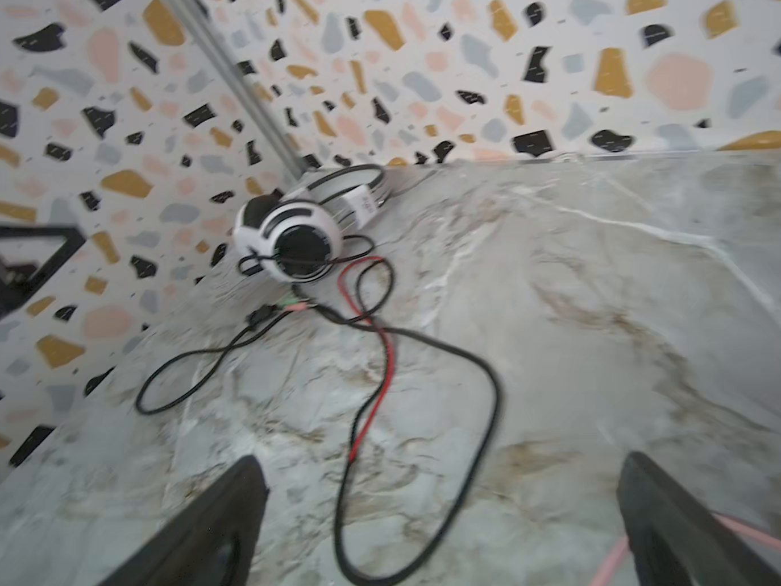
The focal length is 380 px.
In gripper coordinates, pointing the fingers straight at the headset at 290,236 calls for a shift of 17 centimeters to the left and 9 centimeters down.
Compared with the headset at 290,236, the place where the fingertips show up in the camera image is lower.
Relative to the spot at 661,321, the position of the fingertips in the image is lower.
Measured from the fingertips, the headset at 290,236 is 40 centimeters away.
